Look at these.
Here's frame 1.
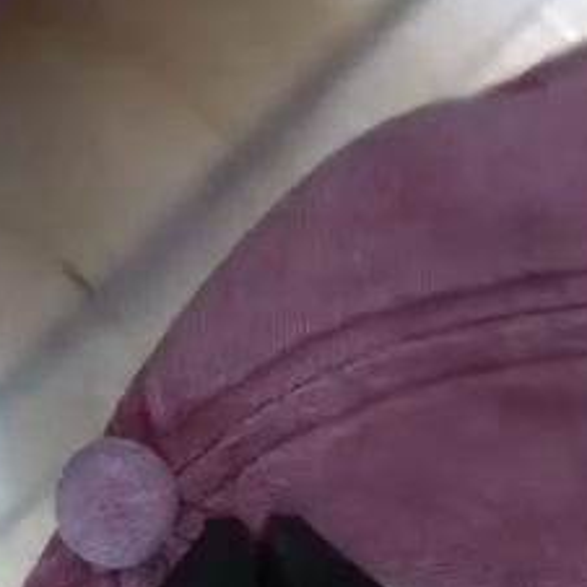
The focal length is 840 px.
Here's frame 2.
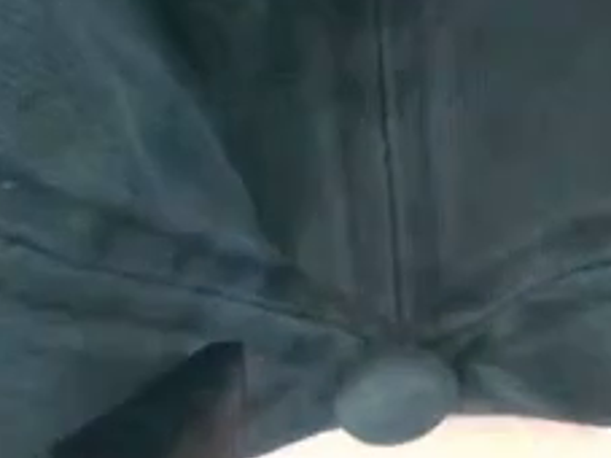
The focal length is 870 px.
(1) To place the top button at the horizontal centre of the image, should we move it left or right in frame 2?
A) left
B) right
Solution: A
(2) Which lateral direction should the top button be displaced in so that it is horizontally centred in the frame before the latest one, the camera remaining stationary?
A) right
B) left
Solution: A
